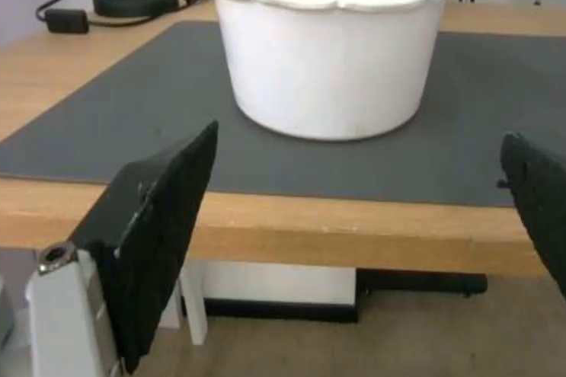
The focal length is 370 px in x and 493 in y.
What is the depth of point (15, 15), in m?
0.83
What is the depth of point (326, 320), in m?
1.17
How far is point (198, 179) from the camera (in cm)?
11.3
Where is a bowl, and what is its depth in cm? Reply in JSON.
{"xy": [330, 53], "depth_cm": 28.6}
